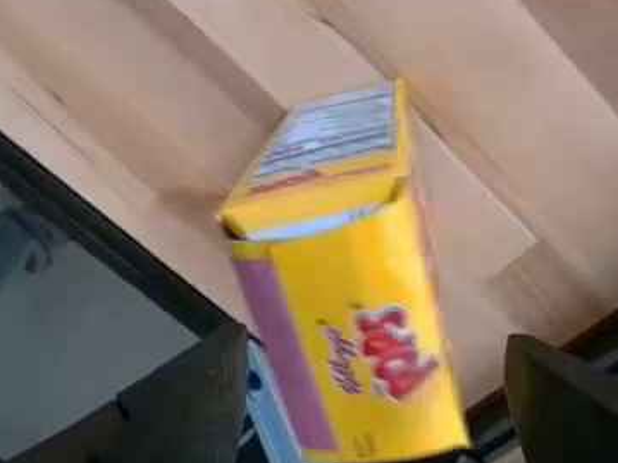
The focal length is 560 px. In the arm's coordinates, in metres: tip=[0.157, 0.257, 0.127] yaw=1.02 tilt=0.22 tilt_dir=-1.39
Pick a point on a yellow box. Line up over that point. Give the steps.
Yellow box: at (350, 281)
Going straight down, the gripper lands at: (383, 333)
Offset right in the picture ≈ -0.007 m
Offset up in the picture ≈ 0.012 m
Picture right, in the arm's axes = (cos(yaw), sin(yaw)) = (cos(1.02), sin(1.02)) = (0.523, 0.852)
Picture up, in the arm's axes = (-sin(yaw), cos(yaw)) = (-0.852, 0.523)
Move = offset right * picture right + offset up * picture up = -0.007 * (0.523, 0.852) + 0.012 * (-0.852, 0.523) = (-0.014, 0.000) m
New position = tip + move = (0.157, 0.257) + (-0.014, 0.000) = (0.143, 0.257) m
Length of the move = sqrt((-0.014)^2 + 0.000^2) = 0.014 m
Lined up before the move (within 0.02 m)? 0.014 < 0.02, so yes
